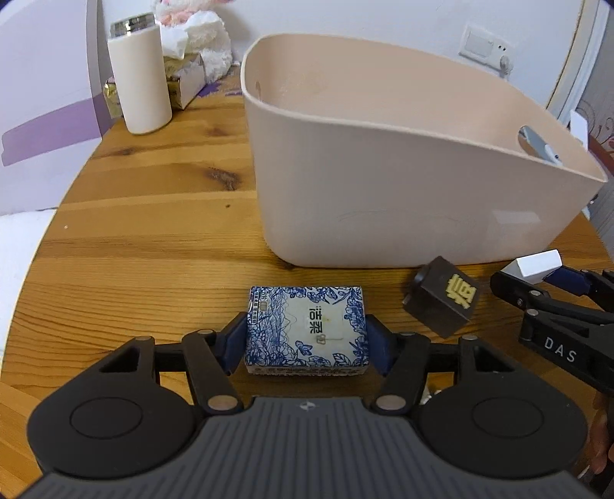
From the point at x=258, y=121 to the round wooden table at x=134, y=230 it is 159 millimetres.
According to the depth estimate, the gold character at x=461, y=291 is 161 millimetres from the camera.
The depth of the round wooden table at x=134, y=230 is 204 millimetres.
